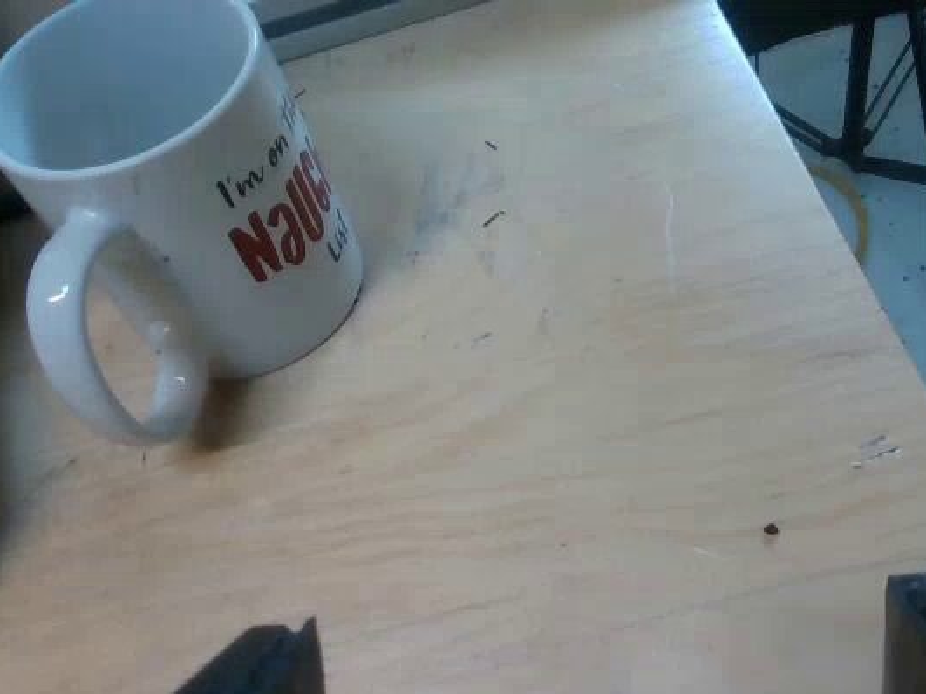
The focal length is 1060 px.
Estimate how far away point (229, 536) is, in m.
0.325
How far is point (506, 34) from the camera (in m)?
0.436
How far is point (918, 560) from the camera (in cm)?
28.8
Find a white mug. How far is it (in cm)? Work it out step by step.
Position in the image: (107, 82)
Opposite edges: (37, 261), (309, 135)
Apparent span = √((309 - 37)² + (261 - 135)²) = 300 px
True span ≈ 8.7 cm
Distance = focal length × true span / apparent span = 1060 × 8.7 / 300 = 30.7 cm
